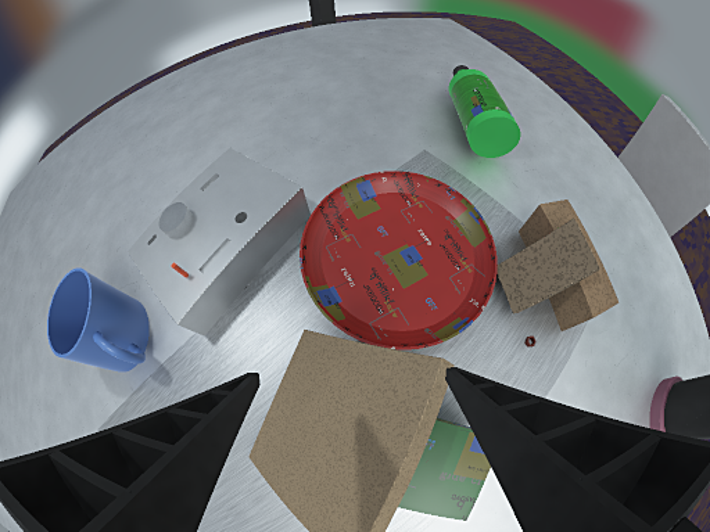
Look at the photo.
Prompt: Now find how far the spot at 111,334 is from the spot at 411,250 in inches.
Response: 11.9

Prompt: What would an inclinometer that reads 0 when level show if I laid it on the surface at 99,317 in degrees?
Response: 90

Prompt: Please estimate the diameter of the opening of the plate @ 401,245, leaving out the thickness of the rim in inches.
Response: 7.1

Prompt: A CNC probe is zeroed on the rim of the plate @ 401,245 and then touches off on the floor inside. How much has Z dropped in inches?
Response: 0.6

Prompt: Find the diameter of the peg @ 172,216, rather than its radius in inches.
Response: 1.3

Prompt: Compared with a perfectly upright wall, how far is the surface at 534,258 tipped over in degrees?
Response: 40

